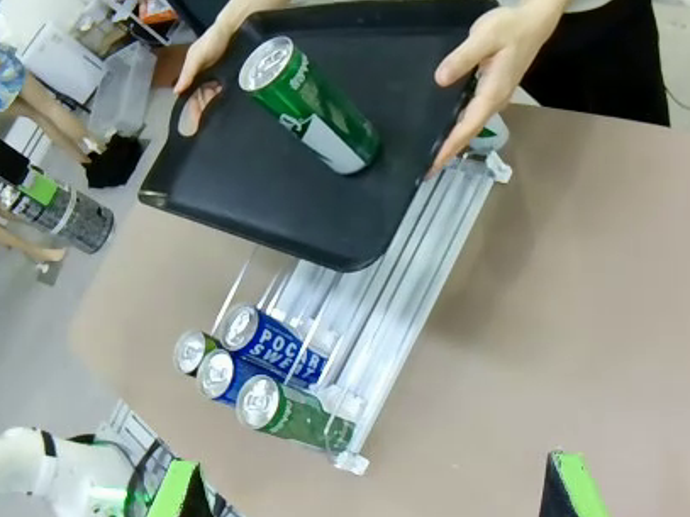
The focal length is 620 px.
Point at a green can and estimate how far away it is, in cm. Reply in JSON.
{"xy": [280, 75], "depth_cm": 45.3}
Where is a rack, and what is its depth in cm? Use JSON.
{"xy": [363, 316], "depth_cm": 71.1}
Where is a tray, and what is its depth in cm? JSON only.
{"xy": [239, 177], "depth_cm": 64.4}
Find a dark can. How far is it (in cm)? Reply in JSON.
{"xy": [250, 333], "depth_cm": 60.3}
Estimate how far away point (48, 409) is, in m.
2.594
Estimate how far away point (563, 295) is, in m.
0.600
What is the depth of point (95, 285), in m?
1.075
